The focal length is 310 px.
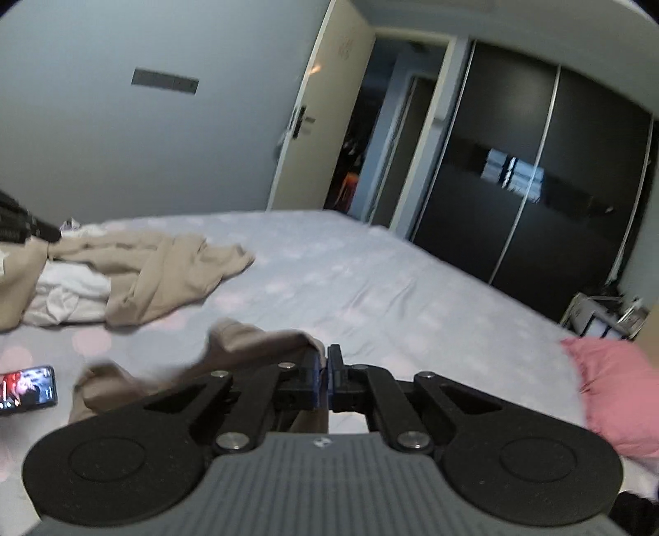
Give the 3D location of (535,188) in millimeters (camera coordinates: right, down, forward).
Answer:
(1582, -674, 1857)

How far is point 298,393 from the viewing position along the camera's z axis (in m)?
0.090

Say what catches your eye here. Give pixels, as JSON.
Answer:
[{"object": "pink pillow", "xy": [614, 392]}, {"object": "beige soft garment", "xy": [247, 342]}, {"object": "lit black phone", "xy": [27, 390]}]

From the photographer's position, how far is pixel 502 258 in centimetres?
209.3

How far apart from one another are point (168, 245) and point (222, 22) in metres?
1.604

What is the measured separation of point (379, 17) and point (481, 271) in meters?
2.496

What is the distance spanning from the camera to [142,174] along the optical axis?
1.468 m

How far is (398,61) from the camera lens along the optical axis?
305.8cm

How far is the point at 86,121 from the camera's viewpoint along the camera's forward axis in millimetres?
1045

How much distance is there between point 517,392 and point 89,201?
2.000 metres

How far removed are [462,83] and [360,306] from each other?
229.9 cm

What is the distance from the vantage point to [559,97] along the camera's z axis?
60.68 inches

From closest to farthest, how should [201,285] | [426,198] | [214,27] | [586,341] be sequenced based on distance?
1. [201,285]
2. [586,341]
3. [214,27]
4. [426,198]

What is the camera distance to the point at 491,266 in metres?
2.154

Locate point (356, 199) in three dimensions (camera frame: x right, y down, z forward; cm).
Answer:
(40.0, -99.7, 384.7)

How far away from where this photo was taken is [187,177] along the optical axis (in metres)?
1.714

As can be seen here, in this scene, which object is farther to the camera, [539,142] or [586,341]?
[539,142]

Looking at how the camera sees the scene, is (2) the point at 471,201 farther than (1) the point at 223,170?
Yes
